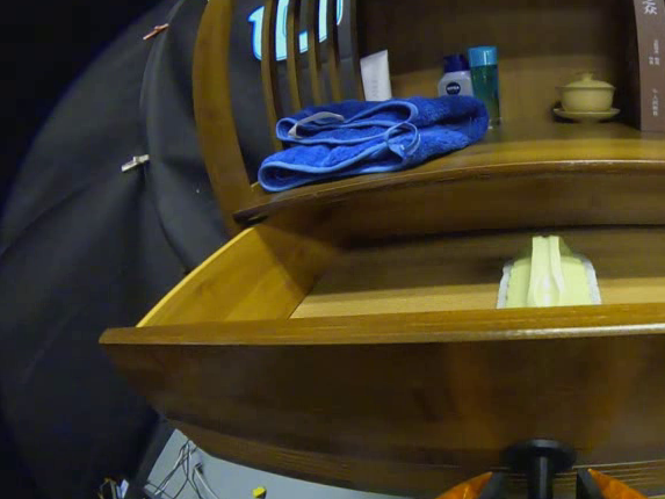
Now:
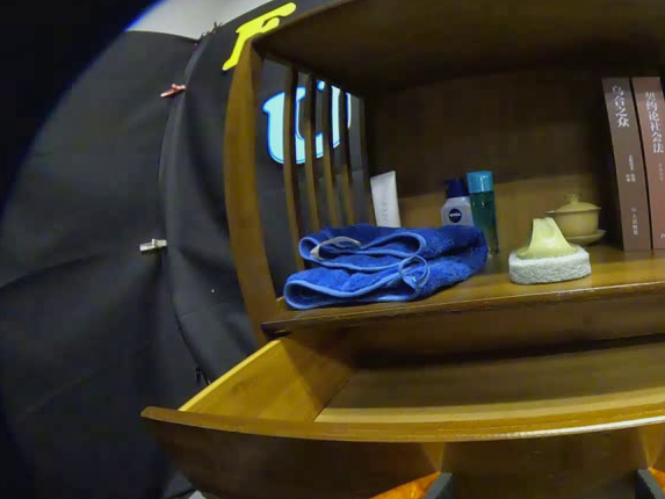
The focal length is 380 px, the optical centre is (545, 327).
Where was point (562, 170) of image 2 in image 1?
[576, 52]
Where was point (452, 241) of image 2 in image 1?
[448, 110]
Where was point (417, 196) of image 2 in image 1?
[411, 73]
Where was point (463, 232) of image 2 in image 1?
[462, 102]
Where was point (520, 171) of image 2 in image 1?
[528, 51]
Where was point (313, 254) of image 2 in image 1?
[291, 134]
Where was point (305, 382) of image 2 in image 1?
[283, 271]
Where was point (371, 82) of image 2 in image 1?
out of view
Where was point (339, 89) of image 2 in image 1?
out of view
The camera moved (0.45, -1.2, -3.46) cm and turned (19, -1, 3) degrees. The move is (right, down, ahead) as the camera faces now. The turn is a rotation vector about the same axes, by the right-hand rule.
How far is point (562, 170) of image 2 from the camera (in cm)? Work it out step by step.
Match in image 1: (576, 52)
Lens distortion: too large to triangulate
Depth by eye: about 56.9 cm
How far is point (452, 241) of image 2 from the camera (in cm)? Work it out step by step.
Match in image 1: (448, 110)
Lens distortion: too large to triangulate
Depth by eye: about 37.0 cm
